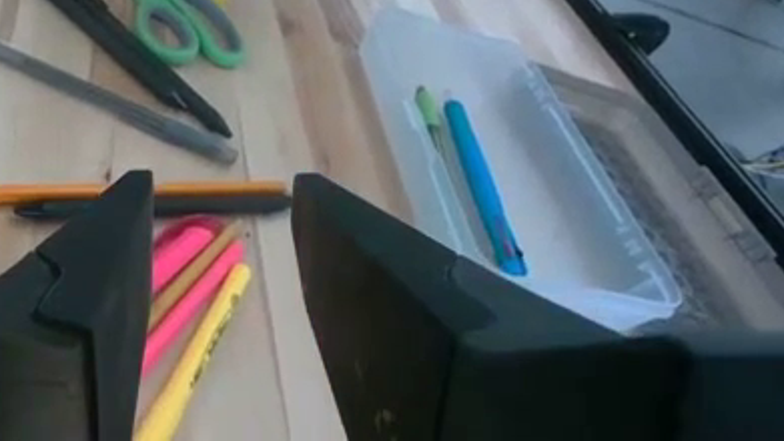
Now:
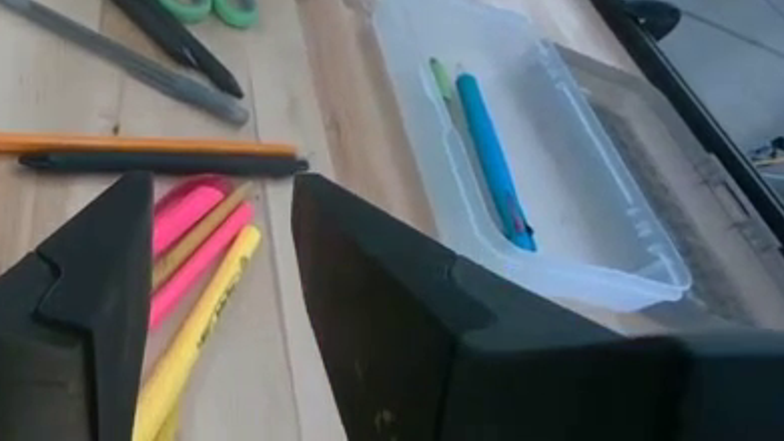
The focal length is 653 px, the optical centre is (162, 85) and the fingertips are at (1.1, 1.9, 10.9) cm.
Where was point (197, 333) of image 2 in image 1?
[190, 373]
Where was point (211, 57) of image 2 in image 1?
[199, 98]
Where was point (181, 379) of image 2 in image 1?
[175, 418]
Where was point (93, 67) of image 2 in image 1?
[85, 115]
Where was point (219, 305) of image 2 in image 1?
[211, 345]
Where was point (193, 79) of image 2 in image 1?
[182, 121]
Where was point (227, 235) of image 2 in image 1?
[218, 275]
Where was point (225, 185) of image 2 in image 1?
[215, 224]
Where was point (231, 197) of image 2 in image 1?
[221, 236]
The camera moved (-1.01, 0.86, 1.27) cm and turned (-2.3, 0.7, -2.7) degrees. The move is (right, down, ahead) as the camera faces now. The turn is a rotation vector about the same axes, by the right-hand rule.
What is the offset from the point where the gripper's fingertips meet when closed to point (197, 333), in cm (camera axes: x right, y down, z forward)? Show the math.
In image 1: (190, 373)
Lens distortion: small
Corrected for the turn = (190, 373) rotated by (2.3, -0.7, 2.7) degrees = (169, 343)
Disparity in x = 169 - 197 = -28 px
Pixels from centre = 169 - 162 = 7 px
Depth = (focal length * move right - pixels from centre * move ahead) / disparity = (653 * (-1.01) - 7 * 1.27) / (-28) = (-659.53 - 8.89) / (-28) = -668.42 / (-28) = 23.9 cm
Right of the camera = (x - centre x) * depth / focal length = (197 - 162) * 23.9 / 653 = 1.3 cm
Down from the camera = (y - centre y) * depth / focal length = (333 - 85) * 23.9 / 653 = 9.1 cm
From the fingertips = (right, down, depth) - fingertips = (1.3, 9.1, 23.9) - (1.1, 1.9, 10.9) = (0.2, 7.2, 13.0) cm
Between the fingers? no
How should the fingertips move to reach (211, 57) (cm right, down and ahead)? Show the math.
In image 1: (199, 98)
Lens distortion: small
Corrected for the turn = (199, 98) rotated by (2.3, -0.7, 2.7) degrees = (191, 73)
Disparity in x = 191 - 211 = -20 px
Pixels from centre = 191 - 162 = 29 px
Depth = (focal length * move right - pixels from centre * move ahead) / disparity = (653 * (-1.01) - 29 * 1.27) / (-20) = (-659.53 - 36.83) / (-20) = -696.36 / (-20) = 34.8 cm
Right of the camera = (x - centre x) * depth / focal length = (211 - 162) * 34.8 / 653 = 2.6 cm
Down from the camera = (y - centre y) * depth / focal length = (57 - 85) * 34.8 / 653 = -1.5 cm
From the fingertips = (right, down, depth) - fingertips = (2.6, -1.5, 34.8) - (1.1, 1.9, 10.9) = (1.5, -3.4, 23.9) cm
Between the fingers? no
